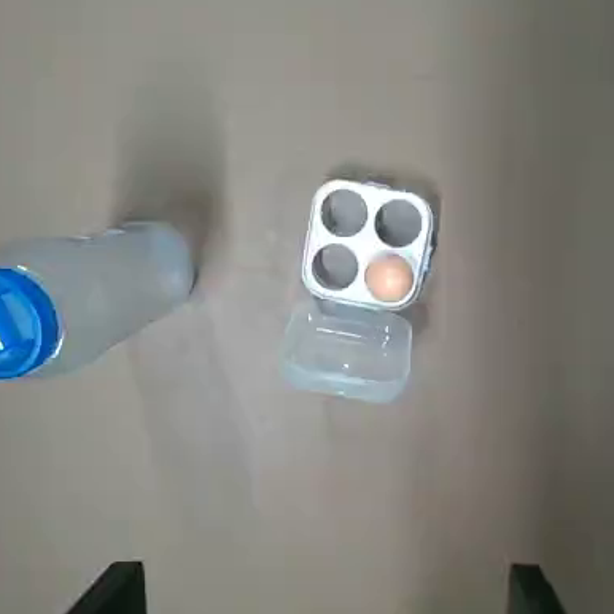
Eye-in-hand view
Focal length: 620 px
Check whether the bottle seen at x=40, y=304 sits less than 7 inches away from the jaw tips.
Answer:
no
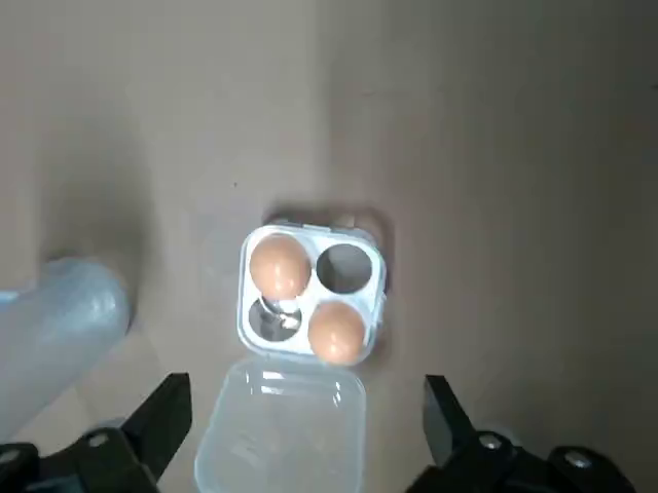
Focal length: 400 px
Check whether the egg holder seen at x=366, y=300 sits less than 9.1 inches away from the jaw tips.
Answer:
yes
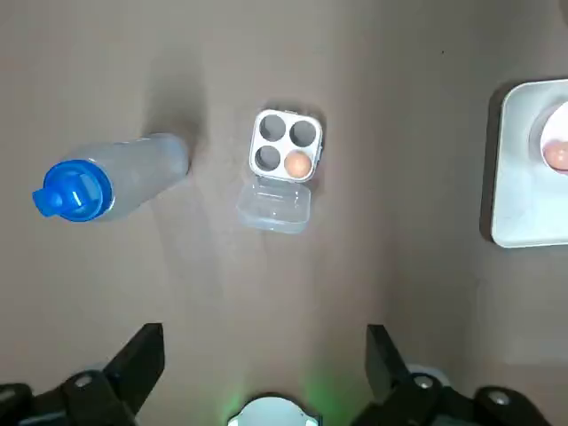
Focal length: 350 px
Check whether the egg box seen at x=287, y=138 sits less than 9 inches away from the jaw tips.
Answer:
no
